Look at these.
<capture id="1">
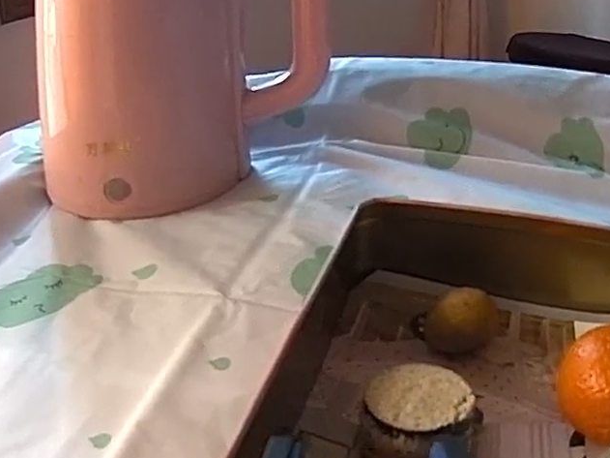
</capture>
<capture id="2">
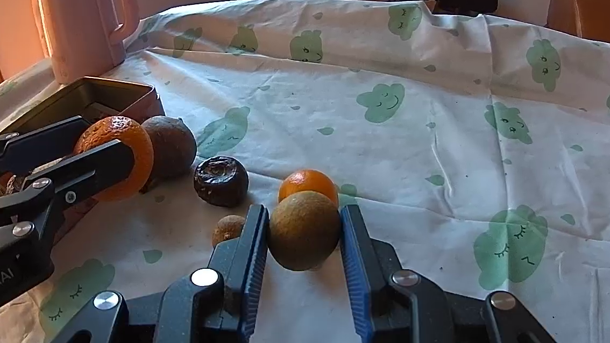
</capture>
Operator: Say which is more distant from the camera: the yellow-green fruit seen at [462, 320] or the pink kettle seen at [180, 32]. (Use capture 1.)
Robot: Comparing the pink kettle seen at [180, 32] and the yellow-green fruit seen at [462, 320], the more distant object is the pink kettle.
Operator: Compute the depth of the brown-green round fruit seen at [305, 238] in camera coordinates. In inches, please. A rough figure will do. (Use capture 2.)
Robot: Along the camera's viewing axis, the brown-green round fruit seen at [305, 238] is 4 in out.
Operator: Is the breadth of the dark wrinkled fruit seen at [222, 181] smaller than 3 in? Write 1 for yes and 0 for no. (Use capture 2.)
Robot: 1
